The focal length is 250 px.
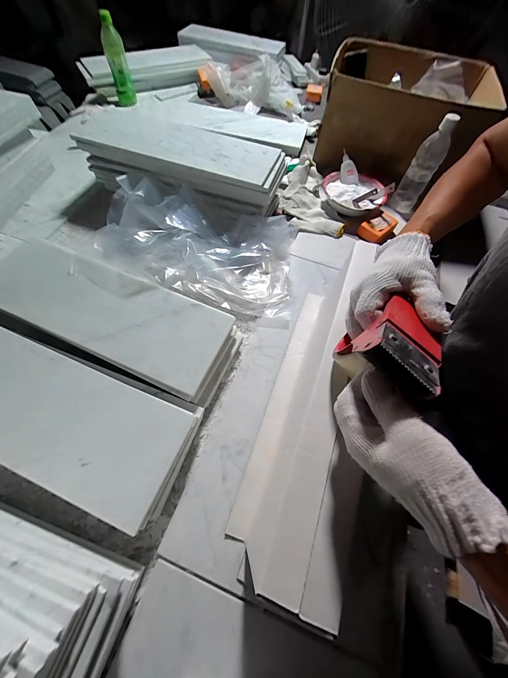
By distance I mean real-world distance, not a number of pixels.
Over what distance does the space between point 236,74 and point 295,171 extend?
0.57m

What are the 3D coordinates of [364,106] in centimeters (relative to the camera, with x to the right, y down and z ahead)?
(29.3, -61.6, 67.1)

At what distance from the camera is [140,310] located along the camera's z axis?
450 millimetres

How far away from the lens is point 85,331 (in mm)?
426

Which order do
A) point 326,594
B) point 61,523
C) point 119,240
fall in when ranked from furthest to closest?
1. point 119,240
2. point 61,523
3. point 326,594

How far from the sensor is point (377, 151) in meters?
0.71

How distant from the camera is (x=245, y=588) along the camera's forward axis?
338 millimetres

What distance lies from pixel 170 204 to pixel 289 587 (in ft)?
2.05

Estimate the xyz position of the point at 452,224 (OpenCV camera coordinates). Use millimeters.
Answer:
(252, -145, 322)

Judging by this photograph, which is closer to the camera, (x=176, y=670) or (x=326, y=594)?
(x=326, y=594)

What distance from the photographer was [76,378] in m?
0.39

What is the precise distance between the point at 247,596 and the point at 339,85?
1042 millimetres

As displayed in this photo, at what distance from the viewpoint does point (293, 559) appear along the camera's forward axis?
0.22 m

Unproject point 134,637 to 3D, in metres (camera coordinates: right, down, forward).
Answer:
(-0.149, 0.371, 0.315)

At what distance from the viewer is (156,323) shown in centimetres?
44.2

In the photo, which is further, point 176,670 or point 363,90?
point 363,90

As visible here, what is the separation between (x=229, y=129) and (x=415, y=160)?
59.1 cm

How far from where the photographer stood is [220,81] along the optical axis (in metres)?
0.89

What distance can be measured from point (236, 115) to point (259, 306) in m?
0.81

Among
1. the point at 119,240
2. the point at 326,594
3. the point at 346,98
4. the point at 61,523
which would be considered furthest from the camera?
the point at 346,98

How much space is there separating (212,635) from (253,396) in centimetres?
30.7

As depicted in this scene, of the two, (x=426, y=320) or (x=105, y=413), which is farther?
(x=105, y=413)

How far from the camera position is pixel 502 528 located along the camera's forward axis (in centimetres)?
14.6
